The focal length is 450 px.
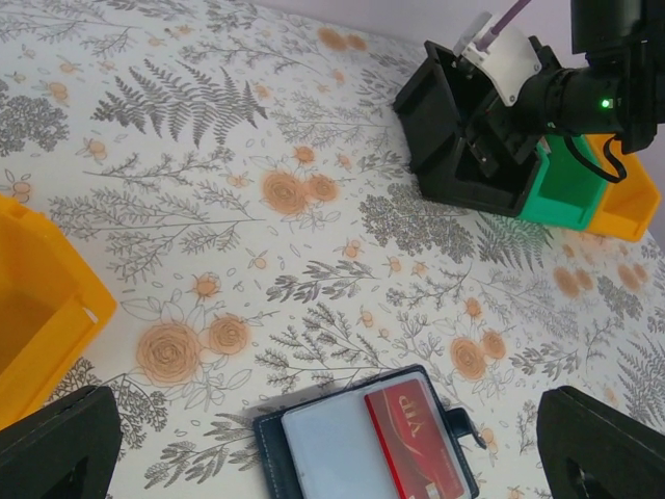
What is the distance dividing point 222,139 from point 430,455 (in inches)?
11.97

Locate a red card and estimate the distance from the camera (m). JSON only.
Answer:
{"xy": [414, 437], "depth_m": 0.327}

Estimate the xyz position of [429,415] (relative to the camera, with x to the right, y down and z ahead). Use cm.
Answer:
(7.3, 12.5, 34.2)

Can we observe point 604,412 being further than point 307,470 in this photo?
No

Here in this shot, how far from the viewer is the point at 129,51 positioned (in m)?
0.389

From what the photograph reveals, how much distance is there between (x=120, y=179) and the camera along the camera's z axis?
326 millimetres

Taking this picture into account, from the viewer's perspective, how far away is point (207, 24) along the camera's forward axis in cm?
45.7

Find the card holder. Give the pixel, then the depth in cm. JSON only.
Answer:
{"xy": [336, 444], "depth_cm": 29.0}

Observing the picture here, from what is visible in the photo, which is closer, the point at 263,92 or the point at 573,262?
the point at 263,92

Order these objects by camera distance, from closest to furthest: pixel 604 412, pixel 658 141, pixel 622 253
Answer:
1. pixel 604 412
2. pixel 622 253
3. pixel 658 141

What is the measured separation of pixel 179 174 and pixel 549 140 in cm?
49.2

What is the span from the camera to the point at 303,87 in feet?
1.578

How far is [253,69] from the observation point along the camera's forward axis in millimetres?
456

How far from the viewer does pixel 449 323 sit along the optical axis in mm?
416

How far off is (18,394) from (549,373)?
44.0 centimetres

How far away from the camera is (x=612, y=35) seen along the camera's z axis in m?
0.336

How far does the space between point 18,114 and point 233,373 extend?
0.785 ft

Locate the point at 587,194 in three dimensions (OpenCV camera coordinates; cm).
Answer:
(31.1, -6.7, 55.4)

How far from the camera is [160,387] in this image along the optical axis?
0.272 meters
